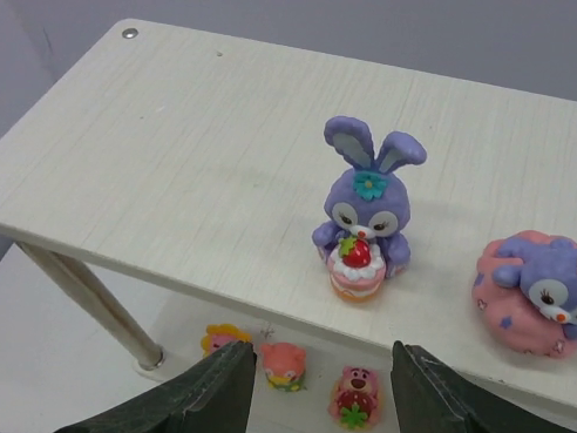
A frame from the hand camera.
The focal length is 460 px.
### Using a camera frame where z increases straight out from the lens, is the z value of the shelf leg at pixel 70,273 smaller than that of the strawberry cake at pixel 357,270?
no

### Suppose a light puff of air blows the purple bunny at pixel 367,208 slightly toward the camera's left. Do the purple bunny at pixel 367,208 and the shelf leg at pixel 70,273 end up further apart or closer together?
closer together

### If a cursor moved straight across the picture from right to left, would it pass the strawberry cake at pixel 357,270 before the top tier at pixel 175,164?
yes

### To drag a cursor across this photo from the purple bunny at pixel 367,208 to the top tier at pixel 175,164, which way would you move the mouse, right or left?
left

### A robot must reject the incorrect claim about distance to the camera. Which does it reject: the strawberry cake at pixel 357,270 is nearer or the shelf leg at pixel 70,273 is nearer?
the shelf leg is nearer

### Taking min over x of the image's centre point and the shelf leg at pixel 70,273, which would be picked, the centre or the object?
the object

